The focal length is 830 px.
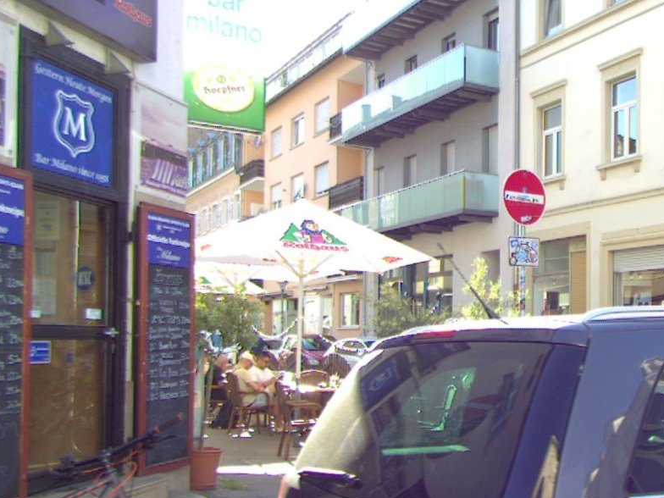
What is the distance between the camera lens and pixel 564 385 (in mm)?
2027

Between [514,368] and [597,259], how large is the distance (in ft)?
61.3

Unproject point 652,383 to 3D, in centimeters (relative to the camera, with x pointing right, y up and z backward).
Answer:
(86, -34, -208)

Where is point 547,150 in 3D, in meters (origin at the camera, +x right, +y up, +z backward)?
(6.03, 2.61, -22.21)

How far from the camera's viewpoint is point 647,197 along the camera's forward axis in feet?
59.8

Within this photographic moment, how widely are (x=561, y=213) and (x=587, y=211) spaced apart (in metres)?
1.02

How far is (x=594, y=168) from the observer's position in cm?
2013

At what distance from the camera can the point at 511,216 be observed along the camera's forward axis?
8794mm

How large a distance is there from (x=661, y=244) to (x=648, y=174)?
1583 mm

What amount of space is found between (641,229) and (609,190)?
1469mm

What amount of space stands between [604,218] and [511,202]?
11771 millimetres

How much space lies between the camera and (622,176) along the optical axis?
1911 cm

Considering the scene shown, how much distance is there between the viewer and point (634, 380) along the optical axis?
2111mm

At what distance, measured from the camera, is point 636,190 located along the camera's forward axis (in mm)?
18510

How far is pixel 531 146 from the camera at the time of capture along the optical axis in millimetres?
22645

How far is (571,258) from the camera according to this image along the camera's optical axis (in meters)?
21.1

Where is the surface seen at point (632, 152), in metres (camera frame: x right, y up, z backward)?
(7.12, 2.20, -18.67)

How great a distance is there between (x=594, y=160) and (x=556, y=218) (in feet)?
6.59
